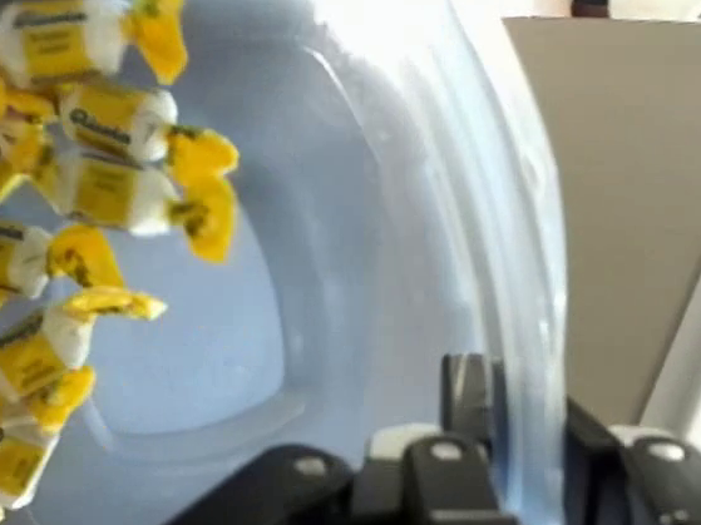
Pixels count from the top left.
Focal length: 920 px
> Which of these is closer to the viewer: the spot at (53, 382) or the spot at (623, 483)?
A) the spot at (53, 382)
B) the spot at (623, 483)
B) the spot at (623, 483)
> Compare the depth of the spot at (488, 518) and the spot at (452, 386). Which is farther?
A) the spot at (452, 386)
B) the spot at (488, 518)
A) the spot at (452, 386)
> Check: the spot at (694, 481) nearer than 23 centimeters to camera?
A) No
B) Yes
B) Yes
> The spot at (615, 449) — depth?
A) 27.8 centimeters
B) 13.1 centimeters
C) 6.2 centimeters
B) 13.1 centimeters
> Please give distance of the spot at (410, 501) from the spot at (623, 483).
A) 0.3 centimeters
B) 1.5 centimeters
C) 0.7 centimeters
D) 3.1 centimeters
D) 3.1 centimeters
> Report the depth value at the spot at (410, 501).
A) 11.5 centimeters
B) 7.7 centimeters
A) 11.5 centimeters
